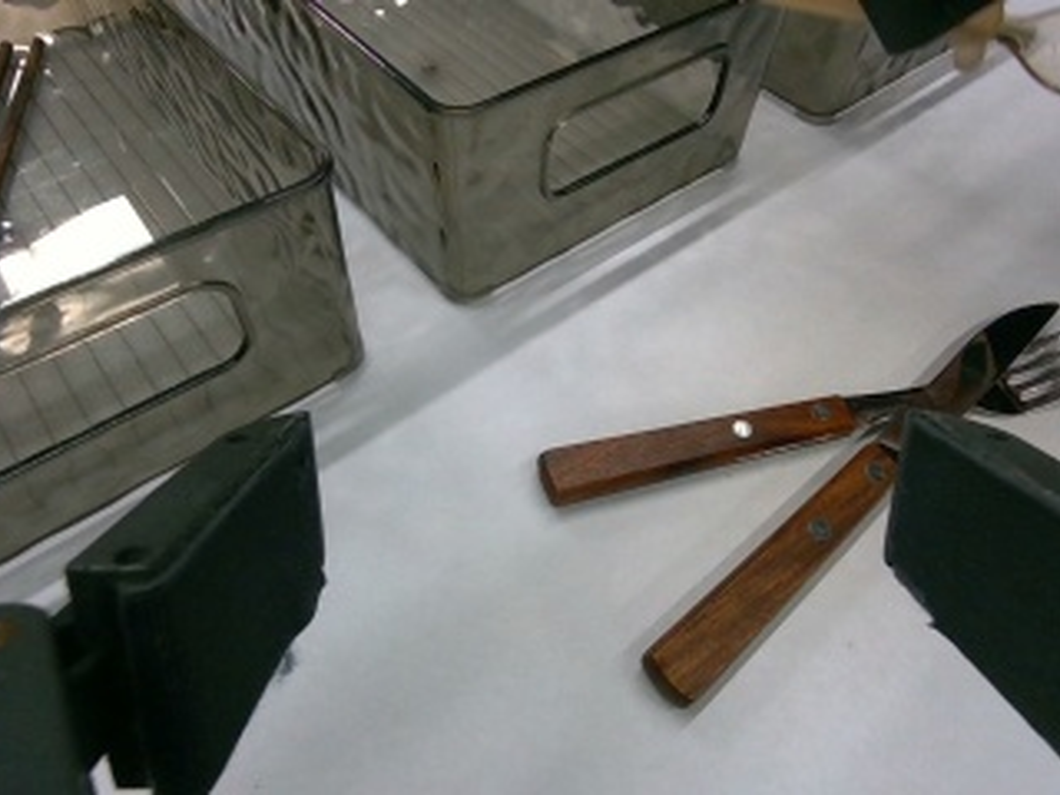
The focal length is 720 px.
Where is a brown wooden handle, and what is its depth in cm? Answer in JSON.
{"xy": [707, 637], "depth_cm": 18.0}
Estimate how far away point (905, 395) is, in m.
0.232
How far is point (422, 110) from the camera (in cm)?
19.5
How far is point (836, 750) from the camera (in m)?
0.174
